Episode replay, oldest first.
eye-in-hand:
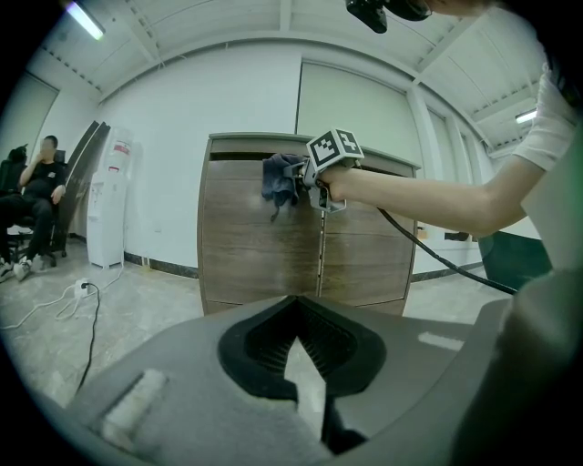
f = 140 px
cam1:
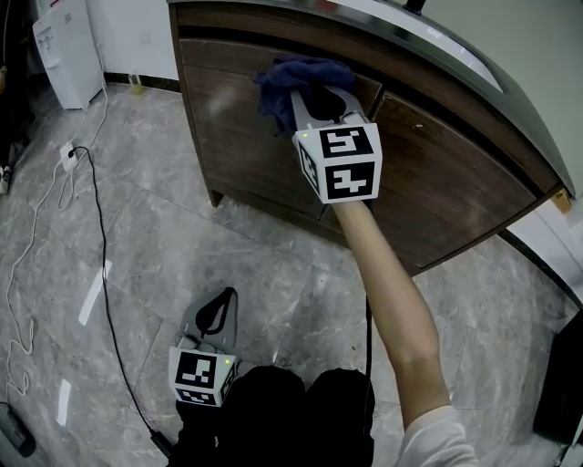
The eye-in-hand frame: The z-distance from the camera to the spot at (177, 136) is 32.3 in.
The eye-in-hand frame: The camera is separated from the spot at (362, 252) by 16.1 in.
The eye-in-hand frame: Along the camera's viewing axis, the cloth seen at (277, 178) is 13.8 in out.
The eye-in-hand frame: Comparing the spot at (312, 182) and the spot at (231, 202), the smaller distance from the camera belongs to the spot at (312, 182).
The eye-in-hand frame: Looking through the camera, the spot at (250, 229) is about 15.0 in away.
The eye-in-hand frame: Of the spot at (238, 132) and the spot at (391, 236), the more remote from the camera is the spot at (391, 236).
